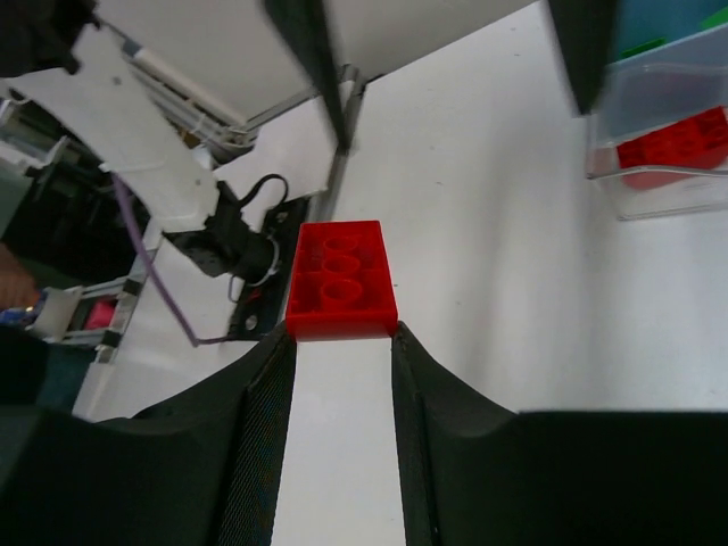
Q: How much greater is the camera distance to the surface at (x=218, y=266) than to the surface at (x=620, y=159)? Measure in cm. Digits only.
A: 20.3
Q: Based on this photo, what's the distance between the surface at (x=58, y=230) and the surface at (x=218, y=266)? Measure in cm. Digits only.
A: 192.0
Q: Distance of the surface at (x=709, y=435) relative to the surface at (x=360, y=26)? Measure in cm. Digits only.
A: 67.7
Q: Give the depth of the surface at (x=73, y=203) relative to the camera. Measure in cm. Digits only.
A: 205.0
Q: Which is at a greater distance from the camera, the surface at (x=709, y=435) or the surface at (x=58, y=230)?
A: surface at (x=58, y=230)
